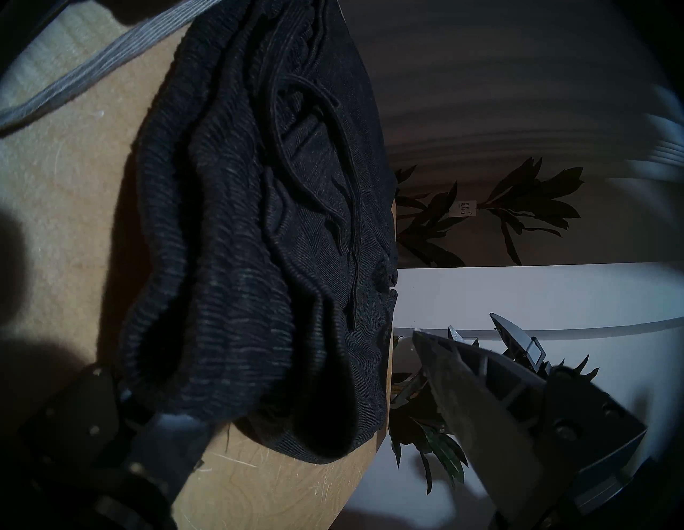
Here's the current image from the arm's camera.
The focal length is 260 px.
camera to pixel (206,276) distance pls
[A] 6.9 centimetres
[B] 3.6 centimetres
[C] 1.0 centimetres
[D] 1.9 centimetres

A

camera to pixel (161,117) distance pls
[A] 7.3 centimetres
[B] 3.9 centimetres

A

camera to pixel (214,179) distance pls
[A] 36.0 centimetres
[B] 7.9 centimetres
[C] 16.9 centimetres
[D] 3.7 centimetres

B

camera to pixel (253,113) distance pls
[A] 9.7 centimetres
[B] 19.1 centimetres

A

